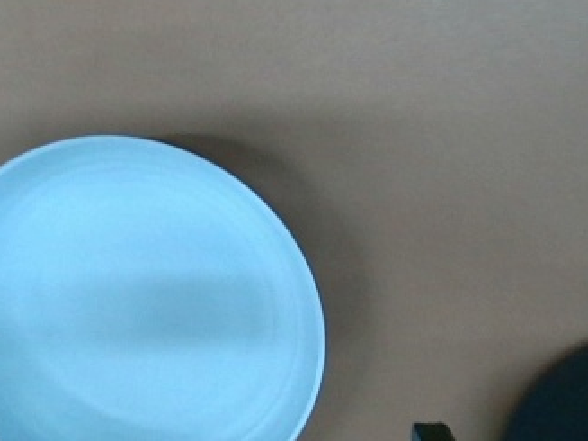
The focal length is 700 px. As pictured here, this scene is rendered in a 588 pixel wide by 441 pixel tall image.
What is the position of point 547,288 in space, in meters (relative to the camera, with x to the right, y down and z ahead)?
(0.124, 0.033, 0.350)

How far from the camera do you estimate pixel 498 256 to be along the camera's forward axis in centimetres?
34.9

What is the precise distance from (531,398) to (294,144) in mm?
172

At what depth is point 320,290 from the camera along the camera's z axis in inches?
14.19

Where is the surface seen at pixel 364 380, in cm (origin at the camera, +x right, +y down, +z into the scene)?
(3.6, 8.3, 36.9)

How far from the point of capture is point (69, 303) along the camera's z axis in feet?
1.195

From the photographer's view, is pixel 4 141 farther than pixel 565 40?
Yes

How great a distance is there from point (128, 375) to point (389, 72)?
0.679ft

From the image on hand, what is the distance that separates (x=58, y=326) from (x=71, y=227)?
0.056 metres

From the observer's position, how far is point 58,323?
367mm

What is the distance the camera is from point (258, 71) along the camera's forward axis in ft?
1.105

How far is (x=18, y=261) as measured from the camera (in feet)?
1.173

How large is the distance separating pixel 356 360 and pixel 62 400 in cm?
16.0

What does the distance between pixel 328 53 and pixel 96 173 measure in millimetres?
128

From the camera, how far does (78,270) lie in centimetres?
36.0

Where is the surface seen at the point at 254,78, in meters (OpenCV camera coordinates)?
(-0.020, -0.070, 0.338)

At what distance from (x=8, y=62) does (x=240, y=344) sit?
7.39 inches

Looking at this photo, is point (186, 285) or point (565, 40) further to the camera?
point (186, 285)

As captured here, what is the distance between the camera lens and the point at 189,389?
1.209ft

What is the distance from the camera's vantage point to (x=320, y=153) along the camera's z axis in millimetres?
344
